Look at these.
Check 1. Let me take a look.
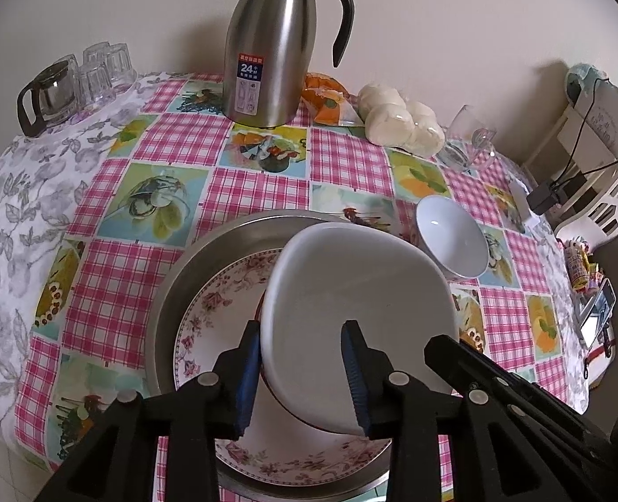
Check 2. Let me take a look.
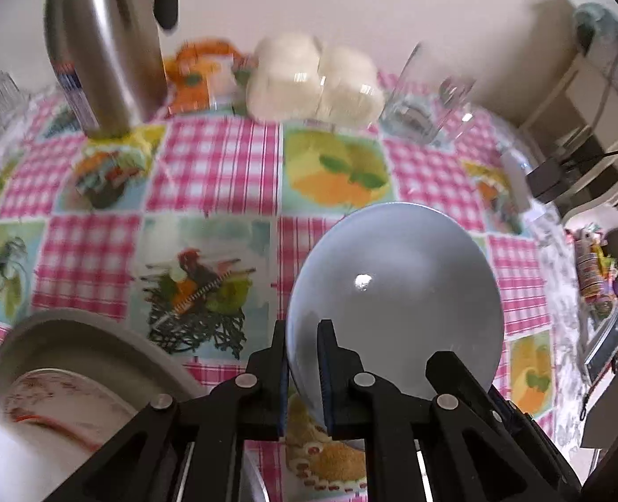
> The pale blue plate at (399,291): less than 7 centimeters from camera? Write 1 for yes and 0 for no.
0
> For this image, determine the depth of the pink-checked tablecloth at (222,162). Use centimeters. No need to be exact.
Estimated at 24 centimeters.
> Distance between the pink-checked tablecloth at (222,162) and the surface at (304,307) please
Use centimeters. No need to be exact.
Roughly 19 centimeters in a straight line.
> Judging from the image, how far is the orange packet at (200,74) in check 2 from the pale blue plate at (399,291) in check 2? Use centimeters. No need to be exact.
Roughly 29 centimeters.
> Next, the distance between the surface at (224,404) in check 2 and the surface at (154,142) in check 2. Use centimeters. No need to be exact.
Looks like 28 centimeters.
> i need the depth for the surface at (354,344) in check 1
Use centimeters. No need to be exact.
I'd say 10 centimeters.
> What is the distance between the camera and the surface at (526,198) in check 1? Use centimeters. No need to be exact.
It's roughly 45 centimeters from the lens.
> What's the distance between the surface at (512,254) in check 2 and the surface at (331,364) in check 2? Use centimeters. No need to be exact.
roughly 32 centimeters
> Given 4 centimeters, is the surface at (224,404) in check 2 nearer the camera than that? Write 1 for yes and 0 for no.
0
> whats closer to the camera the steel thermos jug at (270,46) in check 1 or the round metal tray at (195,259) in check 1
The round metal tray is in front.
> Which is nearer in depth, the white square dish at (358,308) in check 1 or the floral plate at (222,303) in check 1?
That would be the white square dish.
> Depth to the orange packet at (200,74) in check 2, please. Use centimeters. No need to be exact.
Around 23 centimeters.
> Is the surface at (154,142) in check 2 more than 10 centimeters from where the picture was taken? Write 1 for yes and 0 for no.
1
